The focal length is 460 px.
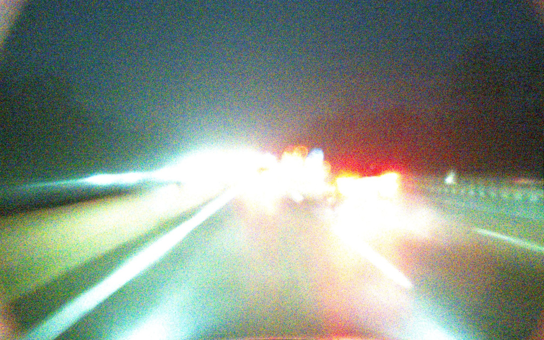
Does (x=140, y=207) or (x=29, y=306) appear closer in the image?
(x=29, y=306)

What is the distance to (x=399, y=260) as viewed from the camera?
309 inches

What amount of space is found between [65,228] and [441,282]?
5658mm

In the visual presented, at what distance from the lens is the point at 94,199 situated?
9.82 meters

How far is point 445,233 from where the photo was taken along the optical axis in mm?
11198

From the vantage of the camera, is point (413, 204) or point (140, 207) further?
point (413, 204)

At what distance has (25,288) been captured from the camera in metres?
5.43

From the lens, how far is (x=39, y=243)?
244 inches

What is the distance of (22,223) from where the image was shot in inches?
233

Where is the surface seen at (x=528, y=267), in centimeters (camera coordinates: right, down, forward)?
(408, 155, 741)

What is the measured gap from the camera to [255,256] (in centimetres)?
818

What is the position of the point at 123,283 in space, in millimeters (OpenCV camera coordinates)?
(-2063, 1493, 6182)

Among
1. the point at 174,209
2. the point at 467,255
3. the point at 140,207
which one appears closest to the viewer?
the point at 467,255

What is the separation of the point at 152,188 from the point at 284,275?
8723mm

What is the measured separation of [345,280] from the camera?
648 centimetres

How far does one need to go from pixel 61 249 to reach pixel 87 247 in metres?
0.81

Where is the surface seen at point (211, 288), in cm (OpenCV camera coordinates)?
(-85, 152, 602)

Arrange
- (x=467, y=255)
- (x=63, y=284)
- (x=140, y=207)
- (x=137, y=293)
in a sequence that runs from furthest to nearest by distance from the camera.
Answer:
(x=140, y=207) > (x=467, y=255) > (x=63, y=284) > (x=137, y=293)

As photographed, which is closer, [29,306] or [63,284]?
[29,306]

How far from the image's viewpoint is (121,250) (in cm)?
883

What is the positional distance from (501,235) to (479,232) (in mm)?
649

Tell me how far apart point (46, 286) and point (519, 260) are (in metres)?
7.38

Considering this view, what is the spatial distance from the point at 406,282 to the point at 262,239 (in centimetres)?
431
